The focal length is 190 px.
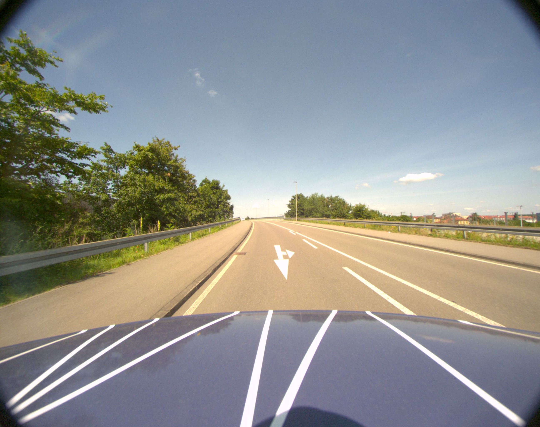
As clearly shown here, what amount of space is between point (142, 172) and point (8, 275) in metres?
11.8

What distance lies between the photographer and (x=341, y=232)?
15.7m

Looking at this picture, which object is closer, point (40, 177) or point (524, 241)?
point (40, 177)

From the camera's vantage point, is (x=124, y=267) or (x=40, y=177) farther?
(x=40, y=177)

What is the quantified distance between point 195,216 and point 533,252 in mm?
20823

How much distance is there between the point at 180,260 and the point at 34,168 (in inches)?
252

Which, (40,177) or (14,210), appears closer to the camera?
(14,210)

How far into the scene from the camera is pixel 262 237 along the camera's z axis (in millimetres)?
13536

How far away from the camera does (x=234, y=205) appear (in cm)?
4978

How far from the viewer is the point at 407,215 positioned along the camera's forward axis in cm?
7934

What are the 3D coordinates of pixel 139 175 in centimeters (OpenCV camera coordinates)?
(-881, -265, 1265)

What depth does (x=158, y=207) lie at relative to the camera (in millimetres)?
12152

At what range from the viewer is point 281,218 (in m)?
56.2

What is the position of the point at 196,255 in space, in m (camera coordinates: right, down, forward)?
(-2.88, 1.55, 7.33)

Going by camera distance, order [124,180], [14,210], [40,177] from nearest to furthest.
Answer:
1. [14,210]
2. [40,177]
3. [124,180]

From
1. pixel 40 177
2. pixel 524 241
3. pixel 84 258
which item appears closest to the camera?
pixel 84 258

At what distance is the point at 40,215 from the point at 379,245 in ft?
43.2

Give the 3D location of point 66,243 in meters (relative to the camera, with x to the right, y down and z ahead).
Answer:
(-7.90, 1.06, 7.33)

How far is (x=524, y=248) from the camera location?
705 cm

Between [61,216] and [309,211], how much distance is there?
3424 cm

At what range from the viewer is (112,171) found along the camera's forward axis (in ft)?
34.1

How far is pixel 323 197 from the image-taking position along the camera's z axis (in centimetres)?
3951

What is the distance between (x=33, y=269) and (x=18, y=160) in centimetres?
525
